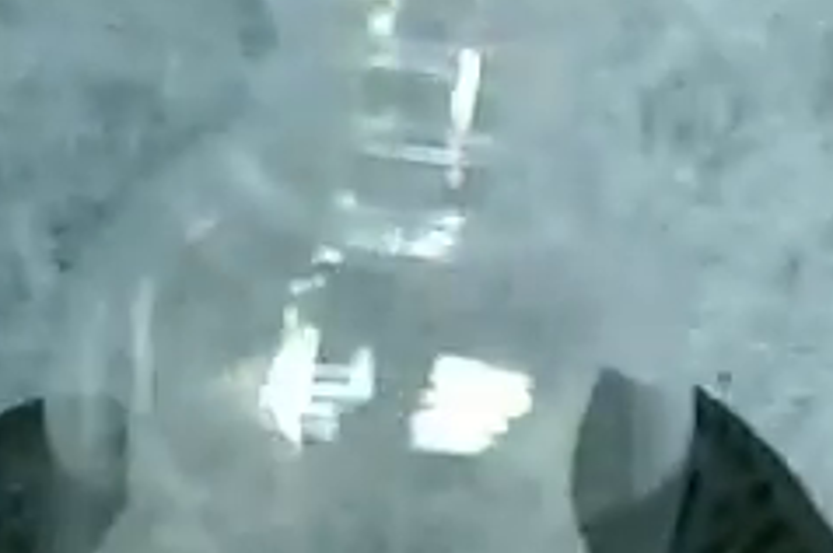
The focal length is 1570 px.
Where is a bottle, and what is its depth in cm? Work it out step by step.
Location: (365, 467)
Edges: (46, 413), (684, 462)
Size in pixels = √((684 − 46)² + (462 − 413)²) = 640 px
Real size ≈ 4.7 cm
Depth = focal length × real size / size in pixels = 1570 × 4.7 / 640 = 11.5 cm
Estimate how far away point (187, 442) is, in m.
0.115
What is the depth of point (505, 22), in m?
0.117
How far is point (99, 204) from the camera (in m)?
0.122
